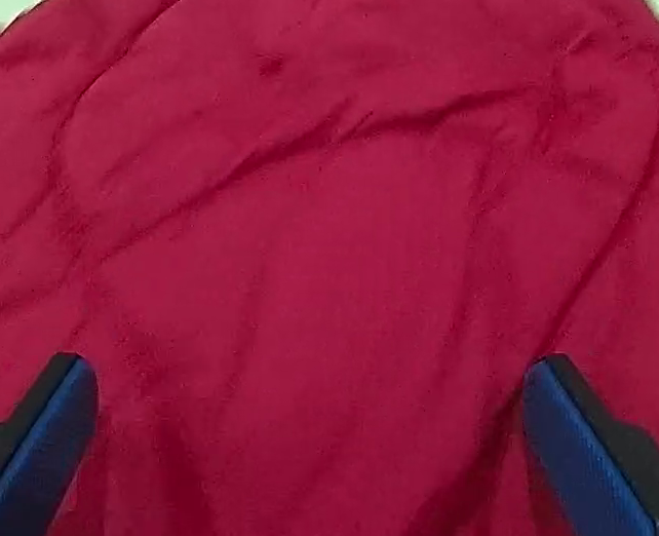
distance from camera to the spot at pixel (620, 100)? 16.1 centimetres
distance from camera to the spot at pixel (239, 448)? 12.3 centimetres
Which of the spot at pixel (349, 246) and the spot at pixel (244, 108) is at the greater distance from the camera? the spot at pixel (244, 108)
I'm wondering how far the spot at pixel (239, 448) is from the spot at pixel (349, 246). 5.2 centimetres
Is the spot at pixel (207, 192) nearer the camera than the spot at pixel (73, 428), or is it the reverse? the spot at pixel (73, 428)
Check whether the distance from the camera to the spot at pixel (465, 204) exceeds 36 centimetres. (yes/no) no
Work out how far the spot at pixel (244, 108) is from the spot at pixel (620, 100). 10.6 centimetres
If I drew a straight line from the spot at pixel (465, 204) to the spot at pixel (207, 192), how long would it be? 6.4 centimetres
